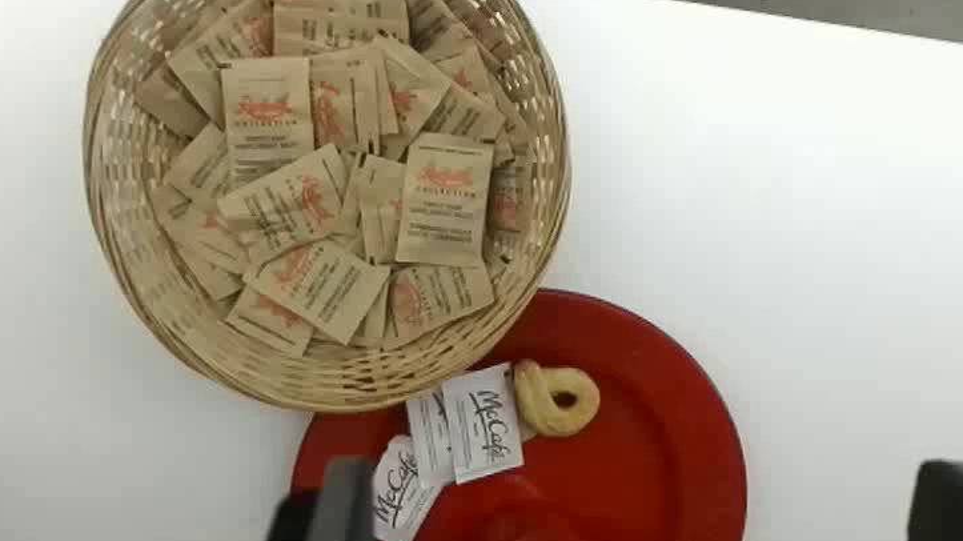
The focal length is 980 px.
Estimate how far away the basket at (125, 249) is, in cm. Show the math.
Real size ≈ 20.5 cm
Opposite edges: (84, 161), (570, 161)
Apparent size = 570 - 84 = 486 px
Depth = focal length × real size / apparent size = 980 × 20.5 / 486 = 41.3 cm
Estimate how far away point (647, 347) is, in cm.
51.6
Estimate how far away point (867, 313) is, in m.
0.540
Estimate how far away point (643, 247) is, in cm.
52.0
